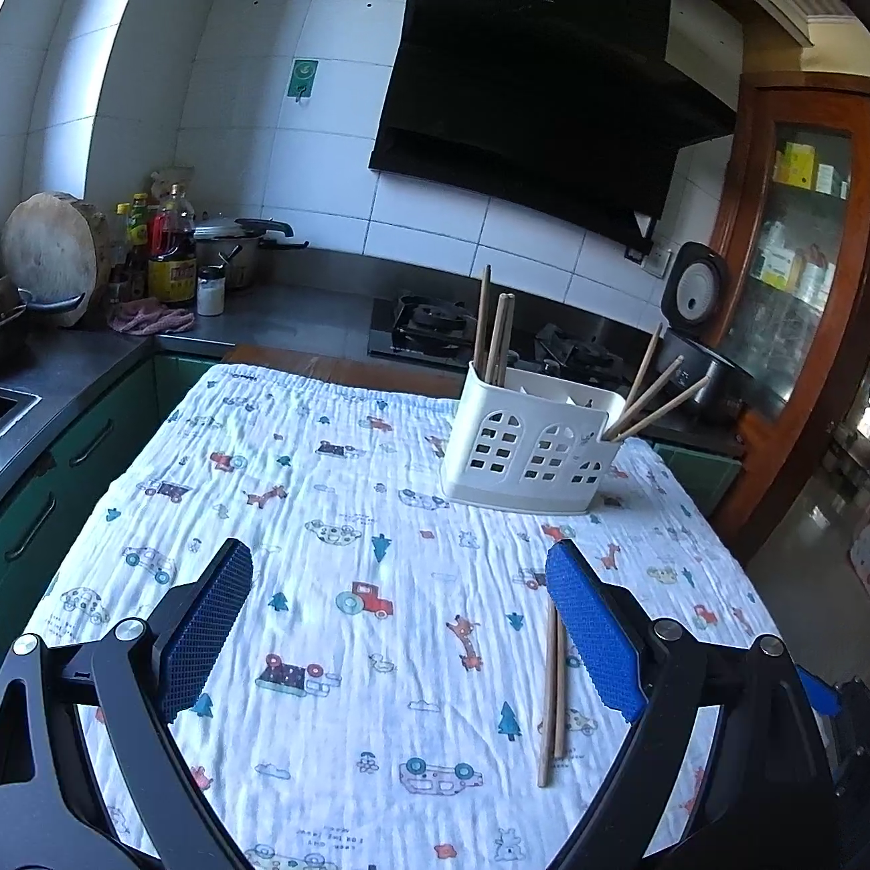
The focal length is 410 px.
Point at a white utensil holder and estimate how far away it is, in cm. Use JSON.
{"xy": [527, 448], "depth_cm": 41.5}
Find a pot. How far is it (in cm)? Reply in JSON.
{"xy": [218, 233], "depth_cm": 88.4}
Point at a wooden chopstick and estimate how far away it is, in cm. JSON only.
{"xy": [623, 436], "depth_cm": 42.3}
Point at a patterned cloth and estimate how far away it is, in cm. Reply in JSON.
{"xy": [363, 723], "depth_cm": 22.6}
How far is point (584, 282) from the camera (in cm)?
120.2
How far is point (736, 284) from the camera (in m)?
0.995
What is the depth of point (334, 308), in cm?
102.8
